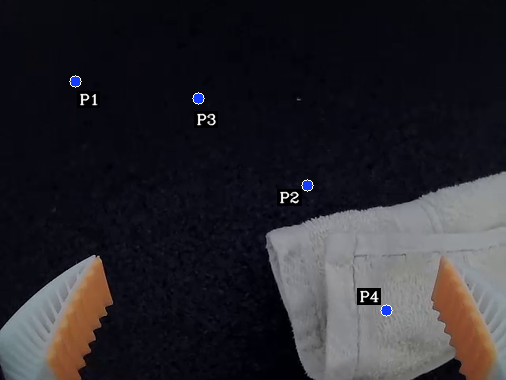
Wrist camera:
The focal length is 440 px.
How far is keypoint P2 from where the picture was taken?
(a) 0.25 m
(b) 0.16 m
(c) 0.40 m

(a)

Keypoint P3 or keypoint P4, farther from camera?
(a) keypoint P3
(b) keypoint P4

(a)

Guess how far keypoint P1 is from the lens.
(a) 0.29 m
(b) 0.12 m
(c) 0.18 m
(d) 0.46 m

(a)

